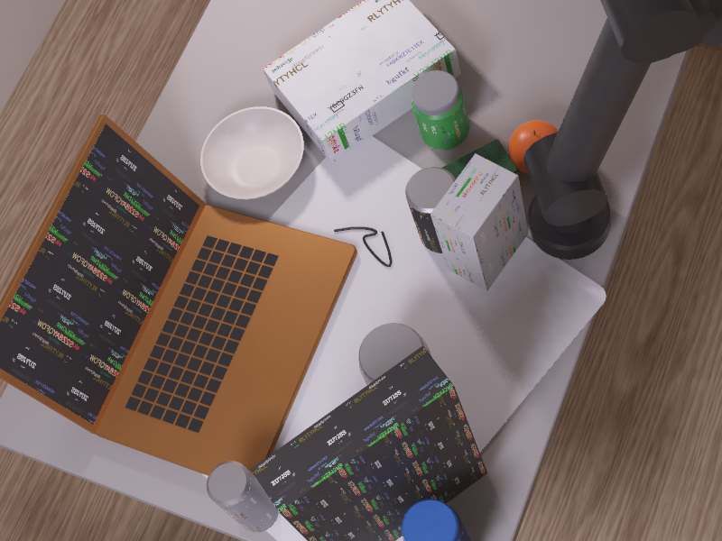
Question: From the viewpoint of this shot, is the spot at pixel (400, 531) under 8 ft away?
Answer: Yes.

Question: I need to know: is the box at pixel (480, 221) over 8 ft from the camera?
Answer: No.

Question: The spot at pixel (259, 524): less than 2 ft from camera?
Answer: No.

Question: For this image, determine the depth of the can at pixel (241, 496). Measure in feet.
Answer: 4.6 ft.

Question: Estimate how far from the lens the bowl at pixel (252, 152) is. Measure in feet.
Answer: 5.8 ft.

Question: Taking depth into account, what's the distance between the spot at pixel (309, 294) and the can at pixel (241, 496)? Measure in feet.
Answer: 1.1 ft.

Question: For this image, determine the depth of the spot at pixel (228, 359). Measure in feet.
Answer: 5.3 ft.

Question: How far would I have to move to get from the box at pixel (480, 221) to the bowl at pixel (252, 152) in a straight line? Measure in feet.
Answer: 1.4 ft.

